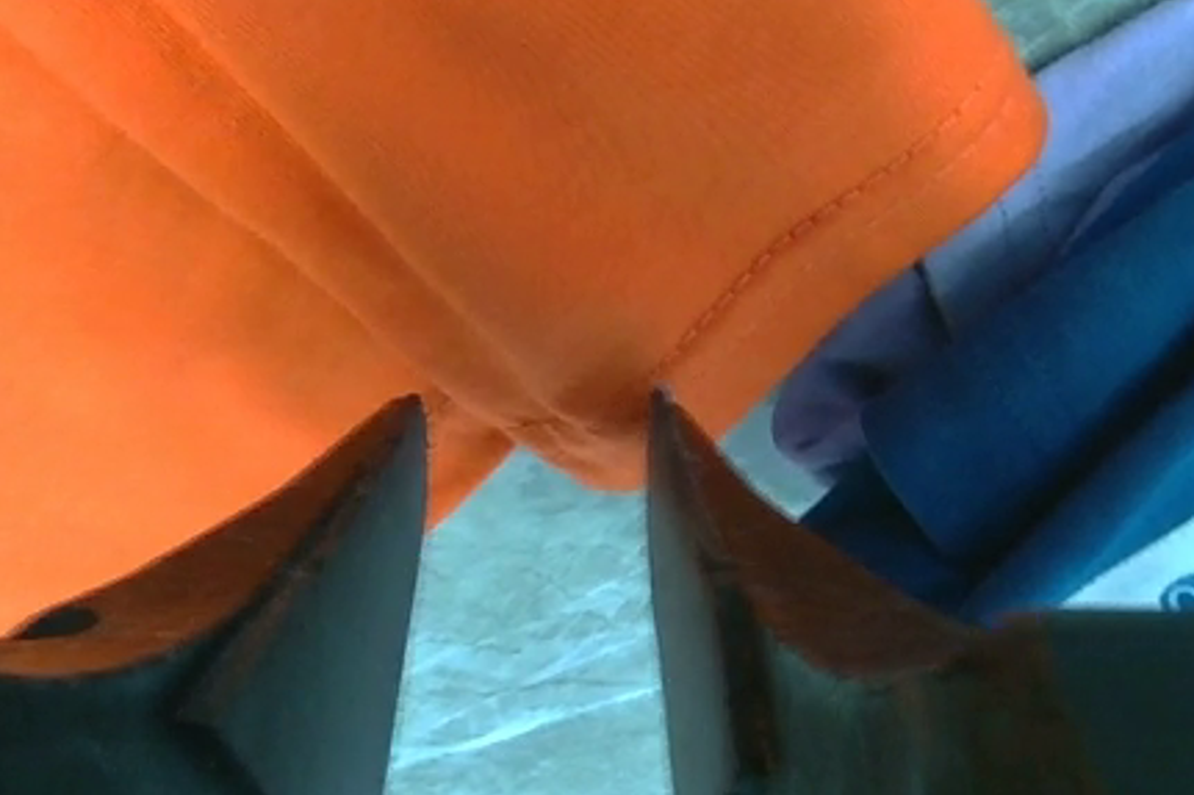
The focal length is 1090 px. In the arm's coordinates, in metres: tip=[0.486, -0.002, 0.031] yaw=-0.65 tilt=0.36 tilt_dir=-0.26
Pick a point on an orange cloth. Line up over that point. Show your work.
Orange cloth: pixel (211, 42)
Spot straight below the gripper: (531, 420)
Error right in the image ~ -0.029 m
Error up in the image ~ 0.061 m
Image right, in the arm's axes = (cos(yaw), sin(yaw)) = (cos(-0.65), sin(-0.65)) = (0.796, -0.605)
Image up, in the arm's axes = (-sin(yaw), cos(yaw)) = (0.605, 0.796)
Move = error right * image right + error up * image up = -0.029 * (0.796, -0.605) + 0.061 * (0.605, 0.796) = (0.014, 0.066) m
New position = tip + move = (0.486, -0.002) + (0.014, 0.066) = (0.500, 0.064) m
Distance to move = sqrt(0.014**2 + 0.066**2) = 0.067 m
Lined up already (within 0.02 m)? 0.067 >= 0.02, so no
